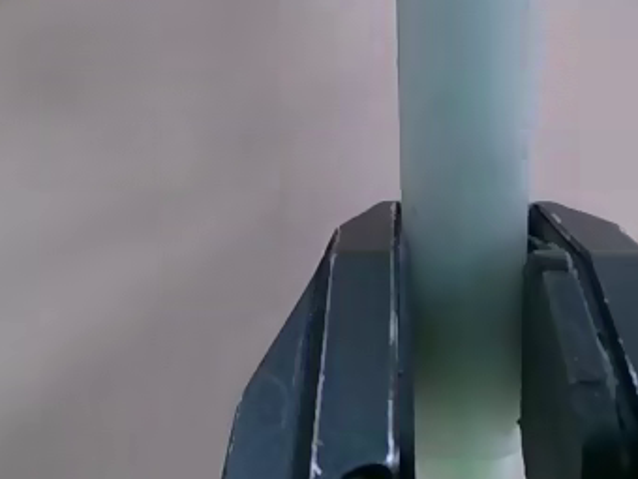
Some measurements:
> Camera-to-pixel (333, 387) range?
approx. 2.5 inches
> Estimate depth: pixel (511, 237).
approx. 3.2 inches
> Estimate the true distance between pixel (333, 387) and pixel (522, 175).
approx. 1.3 inches
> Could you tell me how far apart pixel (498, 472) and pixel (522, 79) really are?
approx. 1.8 inches
